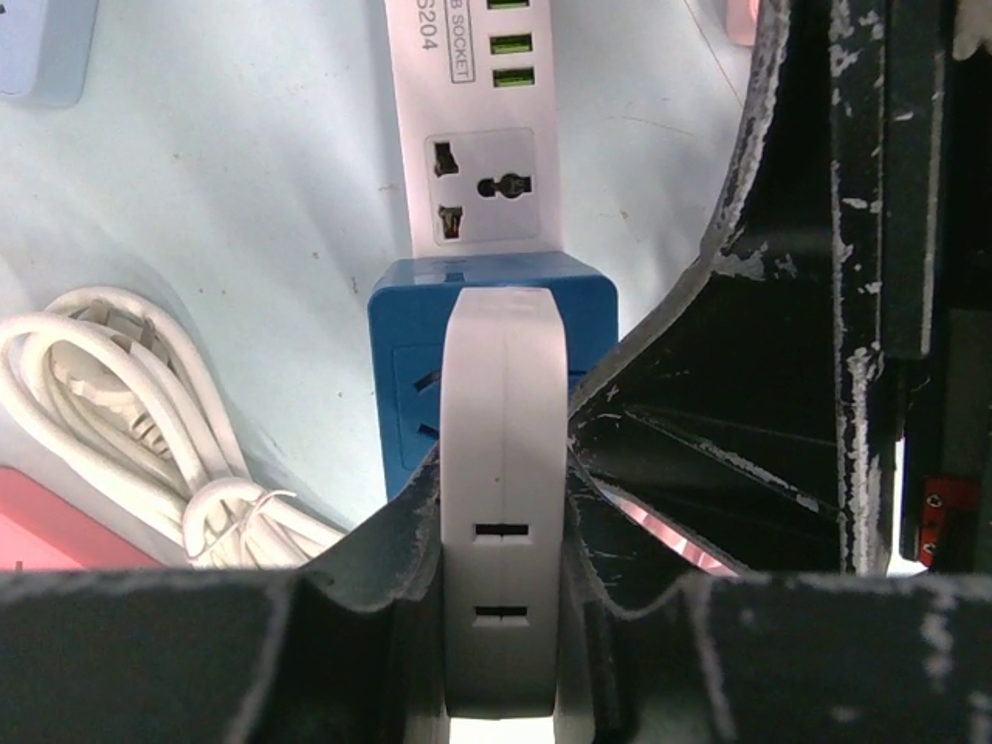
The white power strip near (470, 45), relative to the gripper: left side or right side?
Left
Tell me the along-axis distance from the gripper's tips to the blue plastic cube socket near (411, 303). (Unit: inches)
1.2 inches
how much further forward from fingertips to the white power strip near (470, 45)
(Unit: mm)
122 millimeters
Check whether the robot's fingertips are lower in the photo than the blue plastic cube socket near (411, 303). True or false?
True
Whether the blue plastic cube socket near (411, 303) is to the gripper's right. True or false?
False
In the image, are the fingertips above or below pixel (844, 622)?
Above
